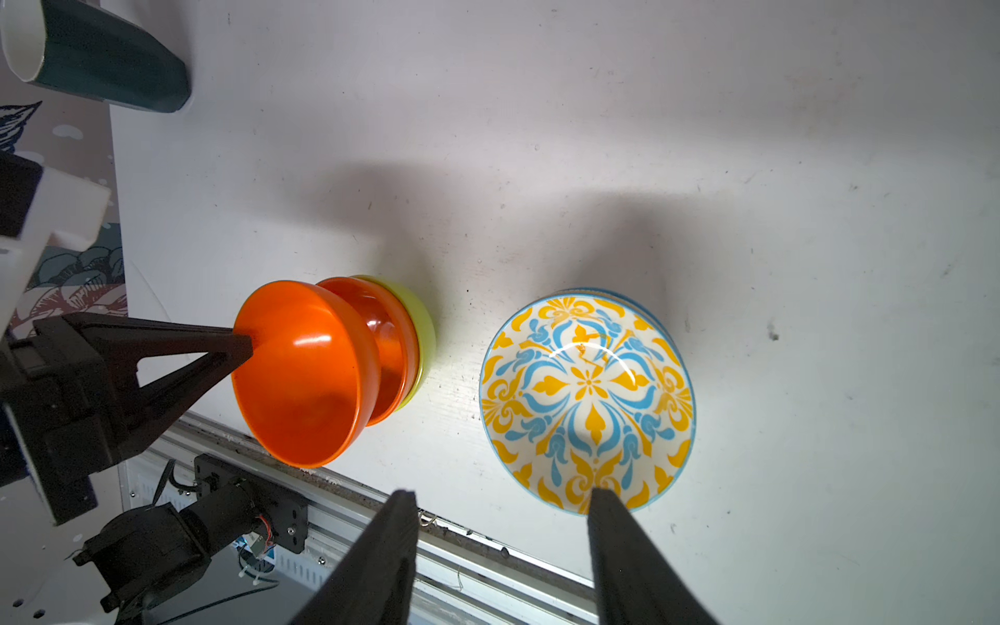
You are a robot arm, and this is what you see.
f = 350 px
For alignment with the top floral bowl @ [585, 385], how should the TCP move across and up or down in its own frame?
2.2 in right / 2.5 in down.

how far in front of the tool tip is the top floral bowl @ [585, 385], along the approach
Around 5.2 in.

